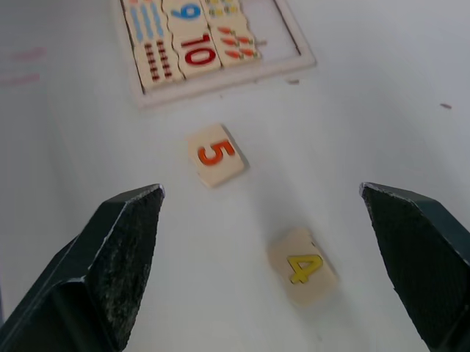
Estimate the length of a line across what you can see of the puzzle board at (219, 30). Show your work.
Actual size ≈ 12.6 cm
Opposite edges: (124, 54), (290, 13)
Size in pixels = sqrt((290 - 124)^2 + (54 - 13)^2) = 171 px
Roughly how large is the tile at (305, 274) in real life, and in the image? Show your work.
Actual size ≈ 3.7 cm
Opposite edges: (283, 237), (318, 297)
Size in pixels = sqrt((318 - 283)^2 + (297 - 237)^2) = 69 px
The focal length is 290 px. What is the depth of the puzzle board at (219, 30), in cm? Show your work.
Depth = focal length * actual size / size in pixels = 290 * 12.6 / 171 = 21.4 cm
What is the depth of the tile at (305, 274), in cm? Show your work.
Depth = focal length * actual size / size in pixels = 290 * 3.7 / 69 = 15.6 cm
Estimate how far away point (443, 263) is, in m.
0.065
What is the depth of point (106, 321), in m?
0.062
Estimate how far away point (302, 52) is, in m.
0.208
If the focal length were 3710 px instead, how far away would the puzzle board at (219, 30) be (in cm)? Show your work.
Depth = focal length * actual size / size in pixels = 3710 * 12.6 / 171 = 273.4 cm
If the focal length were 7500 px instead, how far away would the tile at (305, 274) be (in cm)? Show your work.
Depth = focal length * actual size / size in pixels = 7500 * 3.7 / 69 = 402.2 cm
